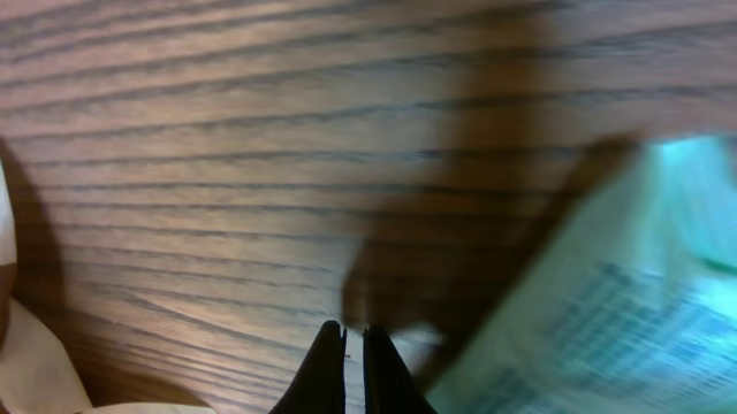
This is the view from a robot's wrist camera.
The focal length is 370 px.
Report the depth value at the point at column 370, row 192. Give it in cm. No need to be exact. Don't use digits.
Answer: nine centimetres
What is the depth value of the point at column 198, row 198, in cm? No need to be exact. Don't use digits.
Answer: ten centimetres
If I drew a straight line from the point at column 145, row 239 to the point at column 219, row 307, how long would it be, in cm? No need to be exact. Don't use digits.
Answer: three centimetres
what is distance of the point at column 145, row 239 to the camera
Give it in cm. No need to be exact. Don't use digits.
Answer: eleven centimetres
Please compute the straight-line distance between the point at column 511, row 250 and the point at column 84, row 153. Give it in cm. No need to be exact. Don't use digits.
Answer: twelve centimetres
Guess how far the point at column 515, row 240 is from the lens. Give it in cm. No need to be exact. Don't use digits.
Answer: eight centimetres
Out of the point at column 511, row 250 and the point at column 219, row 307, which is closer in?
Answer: the point at column 511, row 250
